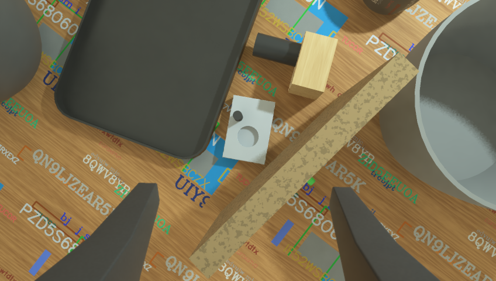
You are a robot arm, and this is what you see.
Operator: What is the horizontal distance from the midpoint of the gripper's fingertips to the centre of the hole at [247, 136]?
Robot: 0.039 meters
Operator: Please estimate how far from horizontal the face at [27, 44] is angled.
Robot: 80 deg
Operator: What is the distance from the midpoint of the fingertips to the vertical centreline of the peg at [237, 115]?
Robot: 0.067 meters
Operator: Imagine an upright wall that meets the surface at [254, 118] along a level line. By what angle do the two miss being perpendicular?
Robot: 0 deg
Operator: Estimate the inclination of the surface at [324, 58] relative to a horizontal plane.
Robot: 0 deg
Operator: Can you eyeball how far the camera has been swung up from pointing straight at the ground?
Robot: 3 deg
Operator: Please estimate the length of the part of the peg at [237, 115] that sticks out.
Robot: 0.022 meters
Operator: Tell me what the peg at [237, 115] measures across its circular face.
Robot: 0.012 meters
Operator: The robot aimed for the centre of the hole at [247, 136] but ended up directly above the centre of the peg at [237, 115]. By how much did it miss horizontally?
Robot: 0.028 meters
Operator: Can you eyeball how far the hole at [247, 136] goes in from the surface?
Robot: 0.006 meters
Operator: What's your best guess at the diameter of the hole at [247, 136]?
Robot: 0.028 meters
